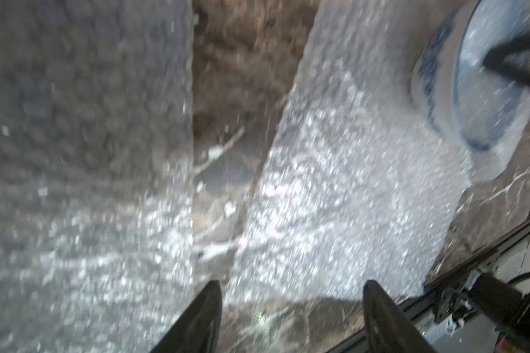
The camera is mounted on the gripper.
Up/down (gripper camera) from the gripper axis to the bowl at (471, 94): up
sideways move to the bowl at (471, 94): 16.8 cm to the right
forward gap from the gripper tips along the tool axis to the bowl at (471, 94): 15.4 cm
